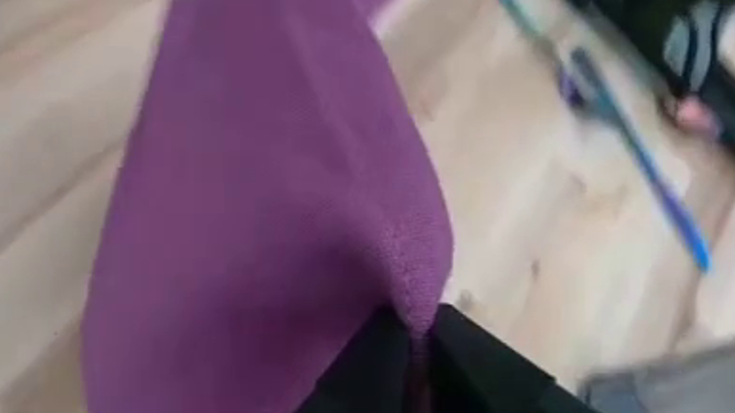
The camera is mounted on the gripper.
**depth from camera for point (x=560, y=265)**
around 47 centimetres

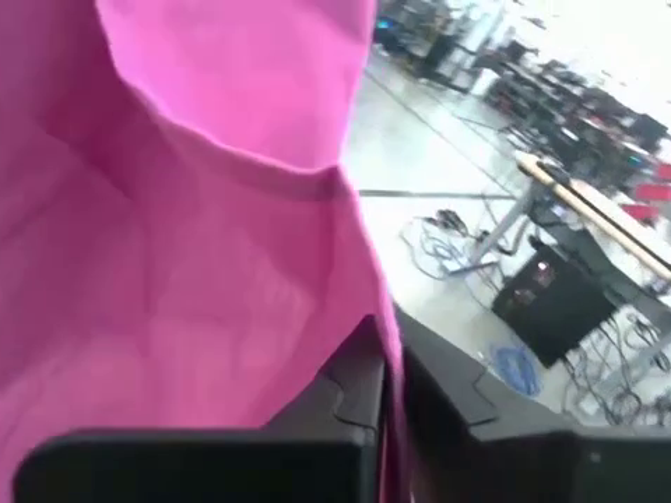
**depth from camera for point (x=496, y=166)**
around 506 centimetres

